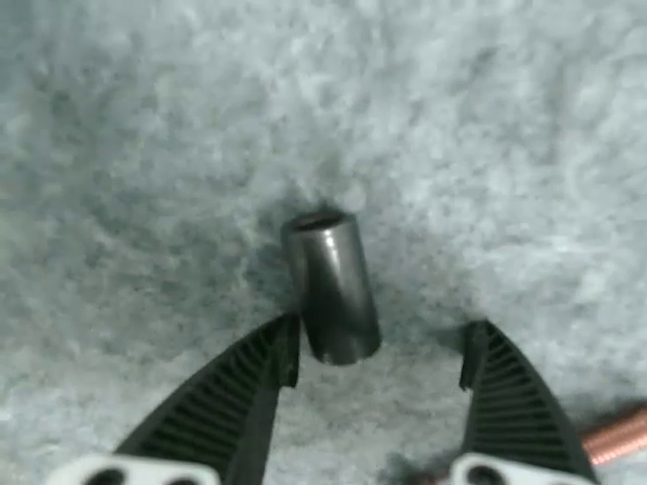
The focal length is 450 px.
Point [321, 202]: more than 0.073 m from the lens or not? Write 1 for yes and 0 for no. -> 1
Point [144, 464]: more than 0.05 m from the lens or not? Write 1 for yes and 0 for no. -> 1
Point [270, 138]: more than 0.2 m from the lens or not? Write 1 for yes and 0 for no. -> 0
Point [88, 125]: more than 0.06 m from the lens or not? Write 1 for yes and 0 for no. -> 1
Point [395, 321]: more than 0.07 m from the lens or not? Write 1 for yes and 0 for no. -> 1
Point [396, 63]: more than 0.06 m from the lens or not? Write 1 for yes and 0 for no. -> 1
